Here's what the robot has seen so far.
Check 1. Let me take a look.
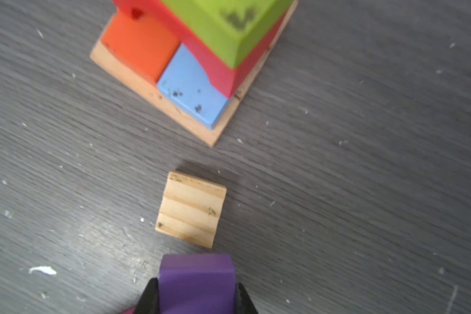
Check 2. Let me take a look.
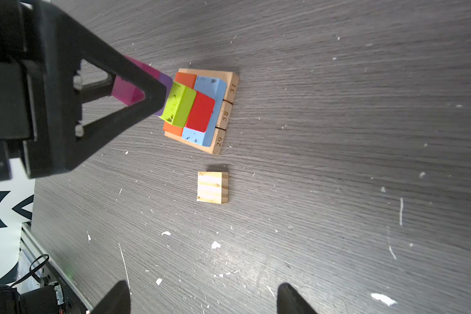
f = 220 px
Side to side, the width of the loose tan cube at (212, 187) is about 33 mm.
